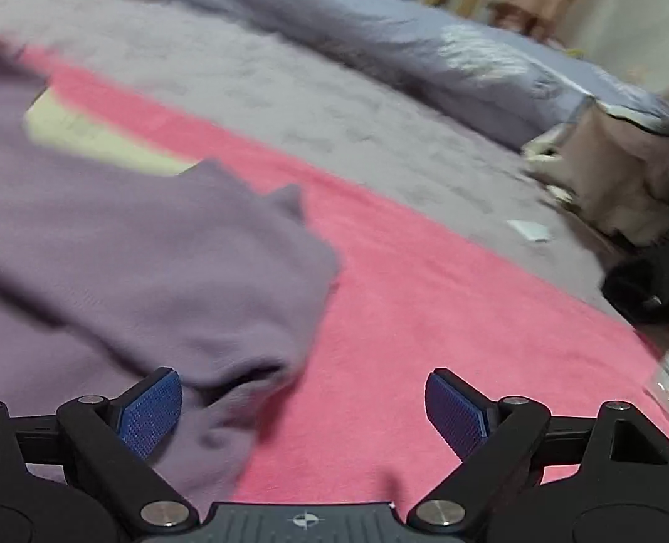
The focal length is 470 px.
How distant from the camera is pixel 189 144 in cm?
34.0

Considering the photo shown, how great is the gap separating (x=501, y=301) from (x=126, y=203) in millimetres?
280

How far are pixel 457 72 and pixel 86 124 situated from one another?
27.98 inches

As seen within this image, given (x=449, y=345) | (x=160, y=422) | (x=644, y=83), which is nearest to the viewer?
(x=160, y=422)

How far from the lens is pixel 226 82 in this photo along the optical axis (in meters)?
0.499

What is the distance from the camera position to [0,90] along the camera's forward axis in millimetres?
255

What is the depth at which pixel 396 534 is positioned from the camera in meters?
0.054

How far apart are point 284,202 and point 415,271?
0.117 m

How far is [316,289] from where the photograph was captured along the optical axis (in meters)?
0.218

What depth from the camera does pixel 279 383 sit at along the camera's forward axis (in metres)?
0.169

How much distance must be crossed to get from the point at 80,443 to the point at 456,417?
0.285 ft

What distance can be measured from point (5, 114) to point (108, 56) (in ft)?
0.780

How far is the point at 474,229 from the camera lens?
1.519 feet

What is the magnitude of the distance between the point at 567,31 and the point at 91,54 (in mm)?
2195

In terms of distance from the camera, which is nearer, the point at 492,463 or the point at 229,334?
the point at 492,463

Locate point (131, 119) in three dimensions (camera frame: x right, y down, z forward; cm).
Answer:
(-15.8, -12.0, 33.0)

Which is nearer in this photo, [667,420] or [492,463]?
[492,463]

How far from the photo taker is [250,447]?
0.502 feet

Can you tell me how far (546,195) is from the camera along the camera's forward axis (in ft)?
2.336

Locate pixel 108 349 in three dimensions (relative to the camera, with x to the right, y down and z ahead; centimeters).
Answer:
(-7.9, 2.8, 15.1)

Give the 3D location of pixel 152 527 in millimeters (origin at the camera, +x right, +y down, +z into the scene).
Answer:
(-24, 35, 53)

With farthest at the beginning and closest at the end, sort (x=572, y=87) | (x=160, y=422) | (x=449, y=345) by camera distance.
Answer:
(x=572, y=87) > (x=449, y=345) > (x=160, y=422)

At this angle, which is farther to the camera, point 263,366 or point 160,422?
point 263,366
